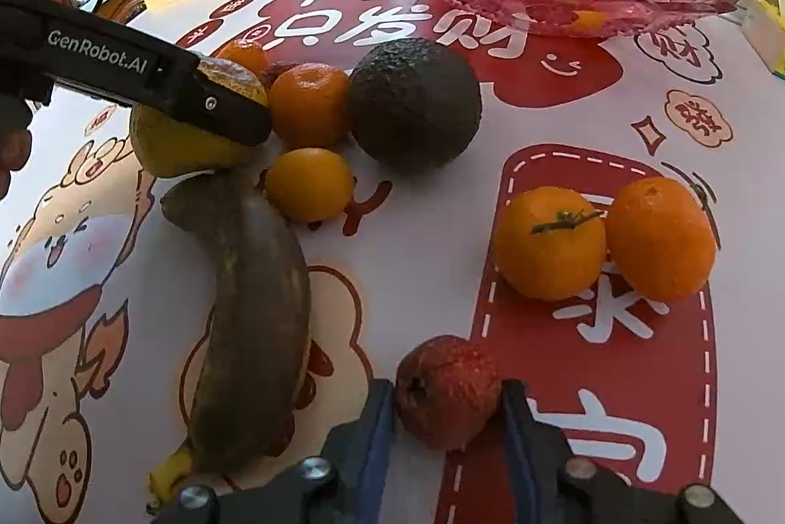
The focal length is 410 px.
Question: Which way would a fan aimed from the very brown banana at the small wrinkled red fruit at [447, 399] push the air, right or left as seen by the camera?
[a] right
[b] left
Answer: a

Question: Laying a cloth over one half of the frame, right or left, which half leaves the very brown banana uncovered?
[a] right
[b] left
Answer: a

